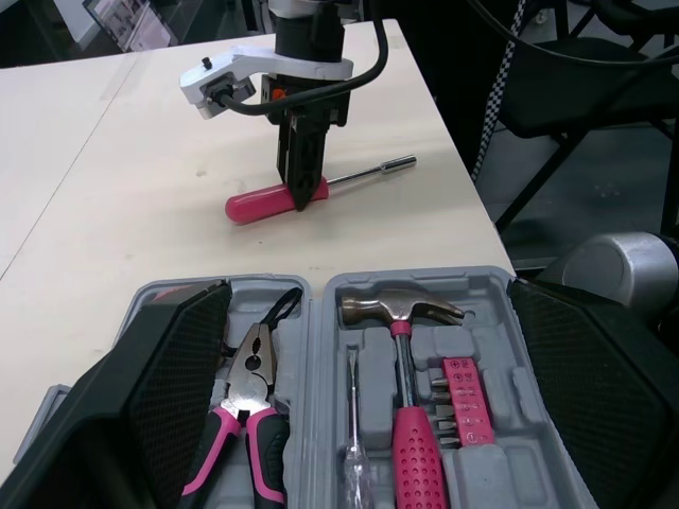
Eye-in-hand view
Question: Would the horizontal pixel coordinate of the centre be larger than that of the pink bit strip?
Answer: No

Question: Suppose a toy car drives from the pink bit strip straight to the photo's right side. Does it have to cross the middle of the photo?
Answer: No

